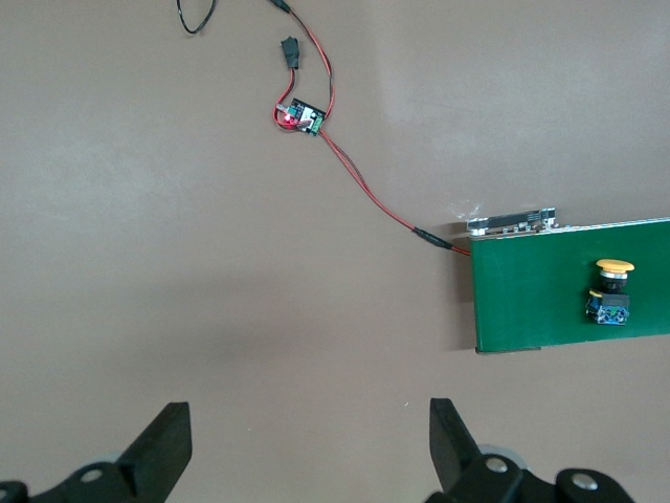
What distance separates pixel 174,397 from the camera?
A) 29.1 cm
B) 62.9 cm
Answer:
B) 62.9 cm
From where this photo was taken, how far away is pixel 442,170?
A) 56.3 cm
B) 118.2 cm
Answer:
A) 56.3 cm
What's the length of the vector from pixel 186,350 to pixel 550,129?
A) 402.0 cm
B) 214.7 cm
C) 114.6 cm
D) 61.2 cm
Answer:
D) 61.2 cm
How far back from the lens is pixel 143,458?
A) 6.4 cm
B) 11.4 cm
Answer:
B) 11.4 cm
What's the as-the-crow-flies distance from pixel 143,458 to pixel 174,397?
A) 35.9 cm
B) 57.6 cm
C) 22.4 cm
Answer:
B) 57.6 cm
